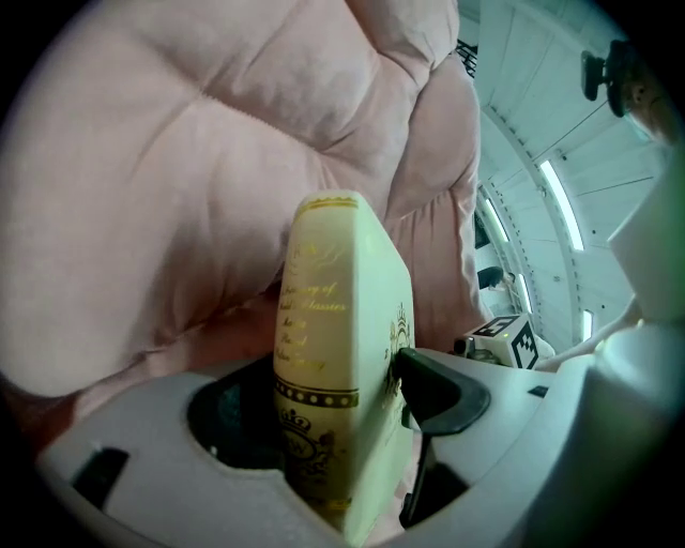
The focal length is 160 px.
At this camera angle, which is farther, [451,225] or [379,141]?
[451,225]

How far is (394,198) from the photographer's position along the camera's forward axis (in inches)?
8.78

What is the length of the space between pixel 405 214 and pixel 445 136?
144 mm

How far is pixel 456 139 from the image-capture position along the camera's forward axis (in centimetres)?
18.1

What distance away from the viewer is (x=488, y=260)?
4.163 metres

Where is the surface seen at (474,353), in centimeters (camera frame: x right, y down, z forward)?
(17.3, 10.8, 16.2)

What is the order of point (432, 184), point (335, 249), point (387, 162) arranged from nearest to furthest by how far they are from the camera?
point (335, 249)
point (387, 162)
point (432, 184)

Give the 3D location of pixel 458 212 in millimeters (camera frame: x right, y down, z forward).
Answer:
(191, -97, 222)

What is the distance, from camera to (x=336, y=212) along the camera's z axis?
63mm

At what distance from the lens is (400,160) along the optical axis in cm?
19.2

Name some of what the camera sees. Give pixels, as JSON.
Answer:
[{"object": "book", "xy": [344, 321]}]

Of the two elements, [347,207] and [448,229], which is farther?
[448,229]

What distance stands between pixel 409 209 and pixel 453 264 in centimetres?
11.3

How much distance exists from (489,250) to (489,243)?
268 millimetres

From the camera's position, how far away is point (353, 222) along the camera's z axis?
0.203 ft

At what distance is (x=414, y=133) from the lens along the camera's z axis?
0.568 feet

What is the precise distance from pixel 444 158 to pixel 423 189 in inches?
2.51

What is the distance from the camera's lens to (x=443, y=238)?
0.229 meters
